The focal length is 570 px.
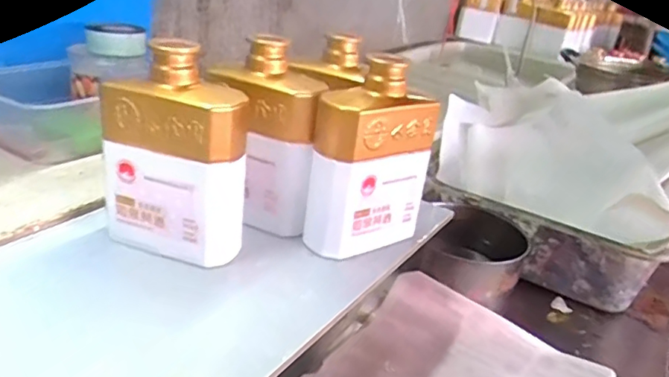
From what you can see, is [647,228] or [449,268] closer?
[449,268]

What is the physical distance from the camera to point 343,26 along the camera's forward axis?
1.170 meters

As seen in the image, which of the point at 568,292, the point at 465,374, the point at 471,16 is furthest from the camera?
the point at 471,16

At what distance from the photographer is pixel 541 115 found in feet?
2.842

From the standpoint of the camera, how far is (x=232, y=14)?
36.53 inches

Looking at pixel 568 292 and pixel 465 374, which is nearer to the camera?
pixel 465 374

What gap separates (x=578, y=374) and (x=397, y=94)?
330mm

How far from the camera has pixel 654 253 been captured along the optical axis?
591mm

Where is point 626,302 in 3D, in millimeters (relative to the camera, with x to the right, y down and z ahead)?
(339, 133, 660)

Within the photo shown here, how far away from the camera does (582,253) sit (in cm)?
64.8

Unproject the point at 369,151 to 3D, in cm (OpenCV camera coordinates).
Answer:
(2.8, -2.9, 45.4)

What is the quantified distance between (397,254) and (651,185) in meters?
0.341

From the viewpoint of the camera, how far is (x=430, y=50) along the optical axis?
5.077 ft

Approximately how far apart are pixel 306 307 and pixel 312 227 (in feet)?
0.237

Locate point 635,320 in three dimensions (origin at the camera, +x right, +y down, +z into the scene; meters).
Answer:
(0.355, 0.155, 0.671)

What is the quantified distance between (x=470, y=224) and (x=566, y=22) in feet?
4.611

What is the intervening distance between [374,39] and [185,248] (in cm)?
79.2

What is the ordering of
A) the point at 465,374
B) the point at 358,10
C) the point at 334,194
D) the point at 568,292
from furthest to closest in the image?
the point at 358,10 > the point at 568,292 > the point at 465,374 > the point at 334,194

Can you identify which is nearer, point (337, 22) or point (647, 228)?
point (647, 228)

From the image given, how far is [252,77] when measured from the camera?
481 millimetres

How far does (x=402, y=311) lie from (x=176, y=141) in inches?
12.37

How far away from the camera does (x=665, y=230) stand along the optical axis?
70.8 cm

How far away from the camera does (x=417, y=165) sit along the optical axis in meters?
0.491
